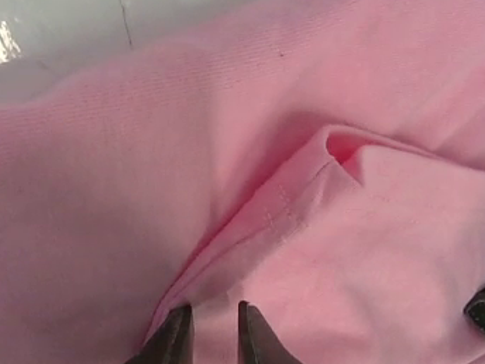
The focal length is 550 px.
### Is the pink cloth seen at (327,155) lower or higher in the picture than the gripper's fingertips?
Higher

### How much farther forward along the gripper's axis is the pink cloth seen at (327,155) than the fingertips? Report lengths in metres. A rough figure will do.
0.03 m

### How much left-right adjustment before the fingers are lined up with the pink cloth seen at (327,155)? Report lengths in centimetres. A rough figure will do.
Right: 3 cm

